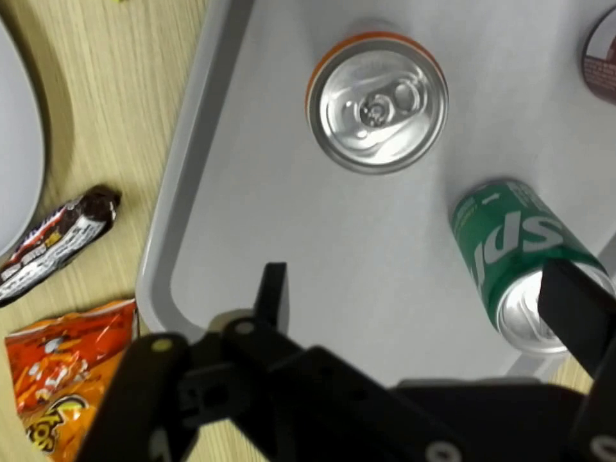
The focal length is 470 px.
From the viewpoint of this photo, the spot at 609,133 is 272 millimetres away.
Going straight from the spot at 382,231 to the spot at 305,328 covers 101 millimetres.
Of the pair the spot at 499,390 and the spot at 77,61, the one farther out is the spot at 77,61.
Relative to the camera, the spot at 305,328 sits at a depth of 359 millimetres.
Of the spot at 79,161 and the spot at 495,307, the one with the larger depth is the spot at 79,161.
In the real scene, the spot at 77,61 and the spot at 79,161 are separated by 65 millimetres, point to point.
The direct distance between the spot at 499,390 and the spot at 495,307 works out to 136 millimetres.
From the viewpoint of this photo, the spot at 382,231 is 316 millimetres away.
